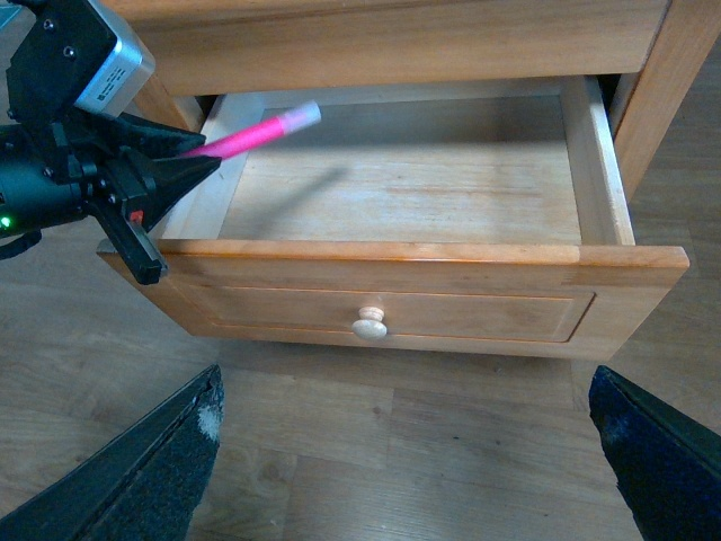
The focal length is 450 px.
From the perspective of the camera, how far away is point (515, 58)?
1.037 ft

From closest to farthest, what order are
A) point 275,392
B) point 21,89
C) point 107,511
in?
point 107,511 < point 21,89 < point 275,392

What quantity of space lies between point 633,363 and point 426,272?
0.487 m

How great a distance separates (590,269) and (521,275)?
37mm

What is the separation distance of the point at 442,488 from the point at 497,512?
7.0 cm

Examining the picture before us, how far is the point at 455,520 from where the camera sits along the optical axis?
1.778 feet

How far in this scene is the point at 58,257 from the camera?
87.8cm

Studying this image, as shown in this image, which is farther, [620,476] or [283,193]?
[283,193]

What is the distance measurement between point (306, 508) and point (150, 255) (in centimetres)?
46.1

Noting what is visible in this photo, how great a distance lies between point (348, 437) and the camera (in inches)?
24.11

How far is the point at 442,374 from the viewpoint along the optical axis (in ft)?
2.097

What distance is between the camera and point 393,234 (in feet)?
1.332

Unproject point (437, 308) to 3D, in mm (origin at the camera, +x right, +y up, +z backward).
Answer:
(52, -22, -308)

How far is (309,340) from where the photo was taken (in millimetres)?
391

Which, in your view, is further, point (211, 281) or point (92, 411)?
point (92, 411)

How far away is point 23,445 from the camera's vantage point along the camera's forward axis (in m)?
0.682

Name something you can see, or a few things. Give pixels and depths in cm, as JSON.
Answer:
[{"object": "drawer", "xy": [394, 302], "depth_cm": 31.0}, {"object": "marker", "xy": [254, 135], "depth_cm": 30.8}]

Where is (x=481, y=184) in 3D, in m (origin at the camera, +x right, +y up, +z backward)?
(0.112, 0.086, -0.418)
